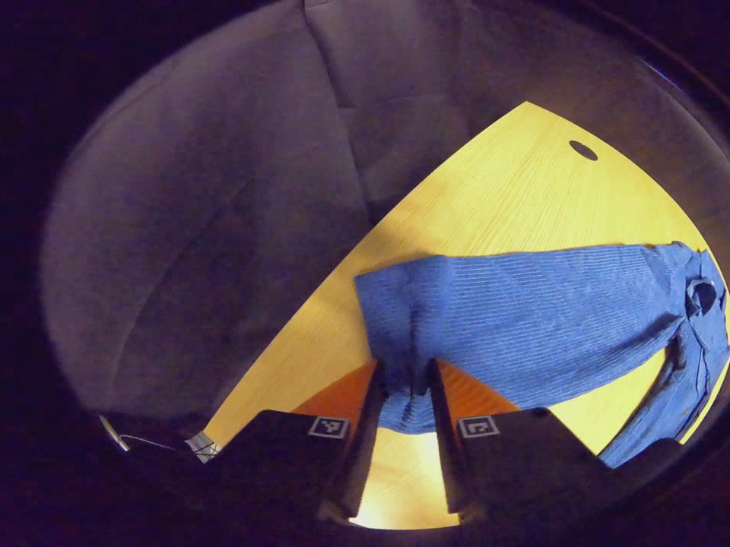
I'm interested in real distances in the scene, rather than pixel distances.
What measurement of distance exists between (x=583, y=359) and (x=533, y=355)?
2.37 inches

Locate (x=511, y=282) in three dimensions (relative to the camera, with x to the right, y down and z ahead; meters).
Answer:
(0.129, 0.009, 0.188)

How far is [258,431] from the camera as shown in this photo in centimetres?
6.4

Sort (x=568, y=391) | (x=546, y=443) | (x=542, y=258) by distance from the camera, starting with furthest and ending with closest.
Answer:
1. (x=542, y=258)
2. (x=568, y=391)
3. (x=546, y=443)

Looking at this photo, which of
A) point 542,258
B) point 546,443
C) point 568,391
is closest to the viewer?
point 546,443

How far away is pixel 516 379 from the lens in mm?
145

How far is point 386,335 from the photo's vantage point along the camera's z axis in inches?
7.53

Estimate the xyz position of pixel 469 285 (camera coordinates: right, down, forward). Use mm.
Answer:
(89, 11, 194)

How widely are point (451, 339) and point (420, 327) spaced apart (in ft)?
0.092

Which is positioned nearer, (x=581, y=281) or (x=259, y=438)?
(x=259, y=438)

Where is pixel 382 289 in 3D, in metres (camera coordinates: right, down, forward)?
(0.015, 0.016, 0.205)

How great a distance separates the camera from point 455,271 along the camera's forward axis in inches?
7.87

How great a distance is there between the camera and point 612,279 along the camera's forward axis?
0.524 feet

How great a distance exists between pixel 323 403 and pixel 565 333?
0.668ft

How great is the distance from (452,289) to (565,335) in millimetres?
118

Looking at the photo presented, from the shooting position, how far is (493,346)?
166 millimetres

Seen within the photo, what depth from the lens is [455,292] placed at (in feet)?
0.630

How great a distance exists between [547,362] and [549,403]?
42 millimetres

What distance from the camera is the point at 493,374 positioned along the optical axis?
0.509ft

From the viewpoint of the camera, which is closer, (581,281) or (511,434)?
(511,434)

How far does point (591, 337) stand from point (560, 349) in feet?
0.144

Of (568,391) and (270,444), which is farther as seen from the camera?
(568,391)

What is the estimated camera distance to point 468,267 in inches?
7.91
